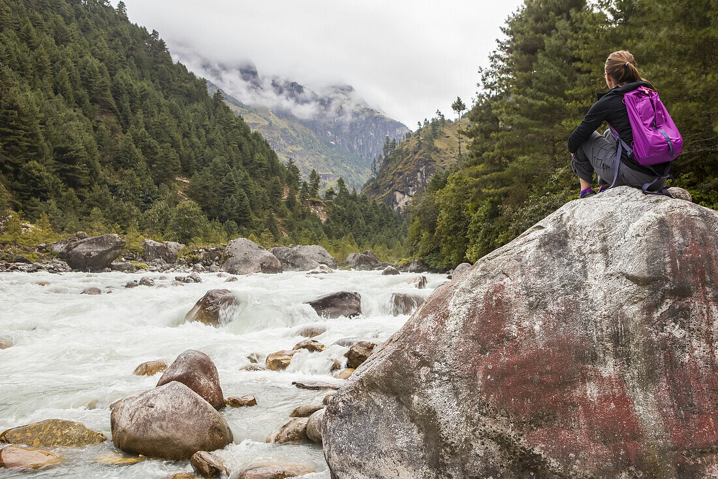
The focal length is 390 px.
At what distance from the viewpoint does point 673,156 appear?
11.3 ft

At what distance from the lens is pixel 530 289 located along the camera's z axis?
3449 millimetres

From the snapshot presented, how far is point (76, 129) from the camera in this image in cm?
6031

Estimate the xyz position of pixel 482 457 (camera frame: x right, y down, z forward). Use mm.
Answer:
(1025, 1816, 3213)

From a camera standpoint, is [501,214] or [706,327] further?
[501,214]

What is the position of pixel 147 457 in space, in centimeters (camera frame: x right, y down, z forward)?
(-317, 325, 577)

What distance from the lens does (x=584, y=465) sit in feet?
9.86

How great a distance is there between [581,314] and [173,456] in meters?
5.82

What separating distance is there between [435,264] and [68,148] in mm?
54611

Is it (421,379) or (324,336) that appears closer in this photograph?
(421,379)

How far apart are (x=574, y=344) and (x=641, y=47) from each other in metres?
11.1

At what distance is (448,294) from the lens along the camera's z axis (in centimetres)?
374

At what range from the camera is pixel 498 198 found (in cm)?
2644

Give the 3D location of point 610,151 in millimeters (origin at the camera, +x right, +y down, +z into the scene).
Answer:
(2585, -905, 3963)

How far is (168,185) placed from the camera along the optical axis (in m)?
78.0

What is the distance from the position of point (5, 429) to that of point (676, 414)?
31.7 ft

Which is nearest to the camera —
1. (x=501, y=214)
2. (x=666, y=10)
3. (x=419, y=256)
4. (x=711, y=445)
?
(x=711, y=445)

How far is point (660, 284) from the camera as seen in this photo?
304cm

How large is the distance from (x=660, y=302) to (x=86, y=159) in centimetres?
7129

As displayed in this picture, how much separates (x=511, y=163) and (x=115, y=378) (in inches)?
789

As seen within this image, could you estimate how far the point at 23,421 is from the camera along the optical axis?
23.2 feet

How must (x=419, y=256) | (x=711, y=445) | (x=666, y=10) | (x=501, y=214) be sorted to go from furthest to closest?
(x=419, y=256) > (x=501, y=214) > (x=666, y=10) > (x=711, y=445)

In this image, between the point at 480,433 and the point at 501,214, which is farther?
the point at 501,214
